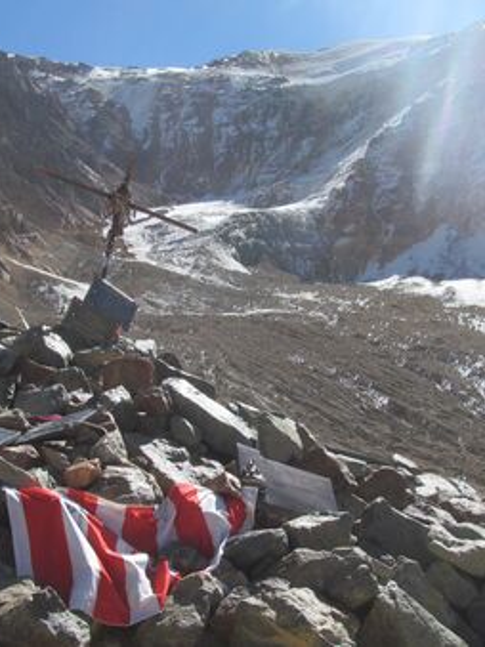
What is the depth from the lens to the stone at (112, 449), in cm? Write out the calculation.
Opposite edges: (90, 448), (127, 448)
Physical size parallel to the image plane ≈ 29.5 cm
Size in the image = 127 − 90 = 37 px
Focal length ≈ 950 px
Distance from the camera = focal length × physical size ÷ size in the image = 950 × 29.5 ÷ 37 = 757.4 cm
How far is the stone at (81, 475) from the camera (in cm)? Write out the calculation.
Opposite edges: (61, 480), (101, 468)
Physical size parallel to the image plane ≈ 31.4 cm
Size in the image = √((101 − 61)² + (480 − 468)²) = 42 px
Distance from the camera = focal length × physical size ÷ size in the image = 950 × 31.4 ÷ 42 = 710.2 cm
